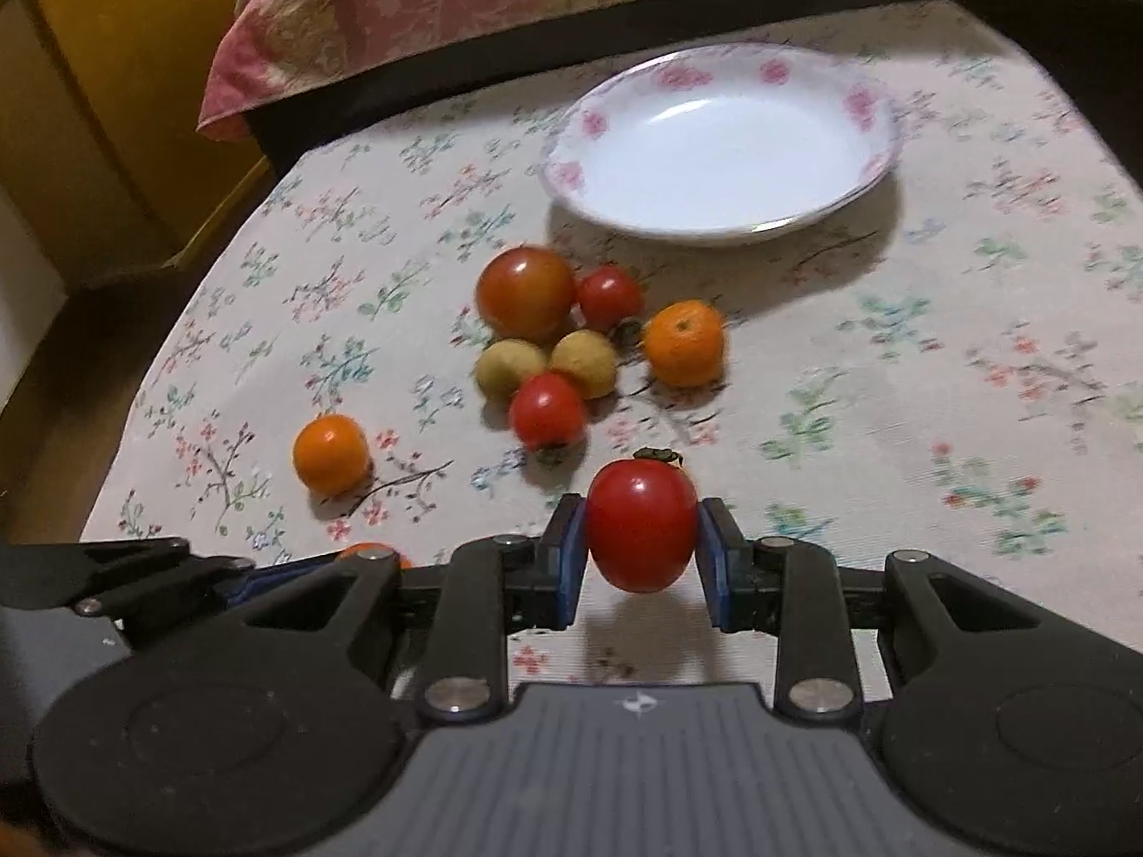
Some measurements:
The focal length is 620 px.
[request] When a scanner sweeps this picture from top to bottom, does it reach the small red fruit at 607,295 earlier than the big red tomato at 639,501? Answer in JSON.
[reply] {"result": "yes"}
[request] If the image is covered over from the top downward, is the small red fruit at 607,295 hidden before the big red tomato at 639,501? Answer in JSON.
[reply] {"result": "yes"}
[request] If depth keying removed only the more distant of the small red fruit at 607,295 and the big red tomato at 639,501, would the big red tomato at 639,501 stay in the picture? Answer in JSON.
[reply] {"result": "yes"}
